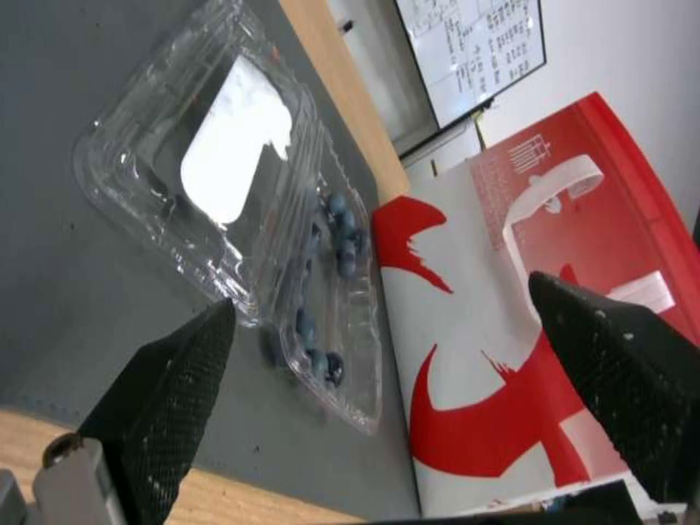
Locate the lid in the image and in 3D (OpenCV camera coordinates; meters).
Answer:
(219, 146), at (-0.075, -0.053, 0.210)

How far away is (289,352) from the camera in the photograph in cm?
21.2

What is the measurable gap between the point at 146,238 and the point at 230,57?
0.15 m

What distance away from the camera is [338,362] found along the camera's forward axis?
0.831ft

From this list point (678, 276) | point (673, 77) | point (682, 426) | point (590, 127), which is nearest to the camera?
point (682, 426)

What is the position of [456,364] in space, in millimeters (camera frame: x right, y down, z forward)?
(116, 78, 368)

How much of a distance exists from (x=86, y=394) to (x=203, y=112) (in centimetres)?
13.8

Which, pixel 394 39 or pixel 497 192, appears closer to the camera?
pixel 497 192

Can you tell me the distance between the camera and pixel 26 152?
0.12m

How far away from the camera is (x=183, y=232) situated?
16.9 cm

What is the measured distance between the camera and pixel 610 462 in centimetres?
29.2

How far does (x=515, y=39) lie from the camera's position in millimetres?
2642

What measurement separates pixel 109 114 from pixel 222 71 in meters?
0.10

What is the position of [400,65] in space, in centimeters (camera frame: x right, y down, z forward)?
(48.3, -130.7, 306.3)

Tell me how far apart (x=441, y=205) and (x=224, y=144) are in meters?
0.29

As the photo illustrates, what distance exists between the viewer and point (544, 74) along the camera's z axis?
9.363 feet

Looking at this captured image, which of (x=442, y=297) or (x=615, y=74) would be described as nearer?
(x=442, y=297)

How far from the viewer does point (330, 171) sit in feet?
1.23
